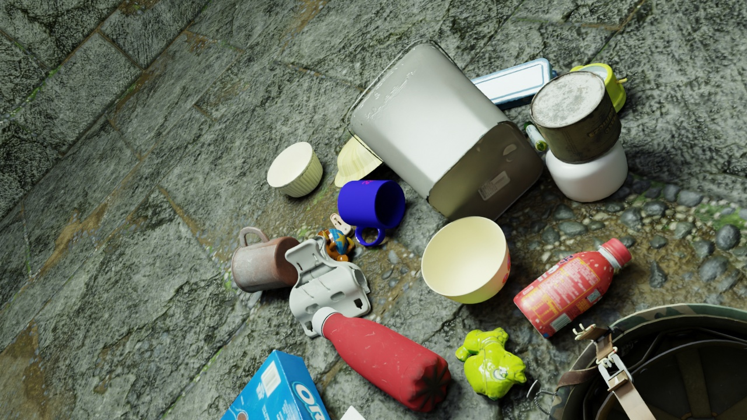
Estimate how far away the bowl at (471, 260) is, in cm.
70.9
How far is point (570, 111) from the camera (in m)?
0.63
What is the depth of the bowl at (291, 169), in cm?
110.1
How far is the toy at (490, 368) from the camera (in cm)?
64.4
